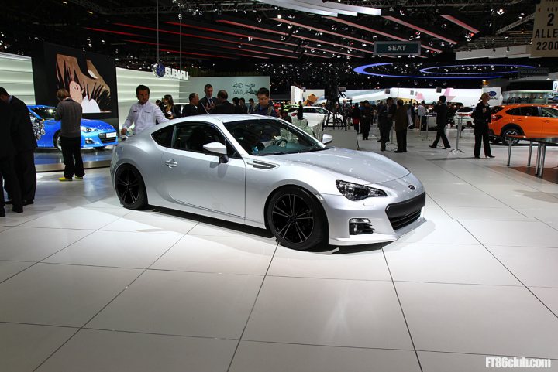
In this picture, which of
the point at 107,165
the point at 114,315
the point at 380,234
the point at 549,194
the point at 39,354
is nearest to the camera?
the point at 39,354

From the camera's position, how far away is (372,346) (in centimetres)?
242

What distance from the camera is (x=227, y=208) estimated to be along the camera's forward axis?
439 cm

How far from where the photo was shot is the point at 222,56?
33.6m

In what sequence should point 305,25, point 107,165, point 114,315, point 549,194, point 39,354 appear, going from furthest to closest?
point 305,25 > point 107,165 > point 549,194 > point 114,315 > point 39,354

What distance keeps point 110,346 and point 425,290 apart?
7.22 feet

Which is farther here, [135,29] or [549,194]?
[135,29]

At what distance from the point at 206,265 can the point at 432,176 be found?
234 inches

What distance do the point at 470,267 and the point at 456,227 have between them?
127 centimetres

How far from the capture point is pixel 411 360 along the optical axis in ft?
7.48

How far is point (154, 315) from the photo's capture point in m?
2.81

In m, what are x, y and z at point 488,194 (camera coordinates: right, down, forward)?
(3.28, 0.13, 6.59)

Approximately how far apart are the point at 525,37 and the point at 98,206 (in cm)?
2688

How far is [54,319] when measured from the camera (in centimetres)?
277

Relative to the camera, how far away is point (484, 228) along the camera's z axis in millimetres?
4773

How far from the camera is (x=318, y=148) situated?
4.91 metres

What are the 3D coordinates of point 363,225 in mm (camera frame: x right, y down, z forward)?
(747, 351, 3742)

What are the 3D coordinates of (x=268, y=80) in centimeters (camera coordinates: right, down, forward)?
(-61, -610, 2438)

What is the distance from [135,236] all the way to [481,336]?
3.42 m

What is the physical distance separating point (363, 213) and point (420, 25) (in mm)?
19464

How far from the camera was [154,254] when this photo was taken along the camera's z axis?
156 inches

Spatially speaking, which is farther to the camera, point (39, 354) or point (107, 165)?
point (107, 165)
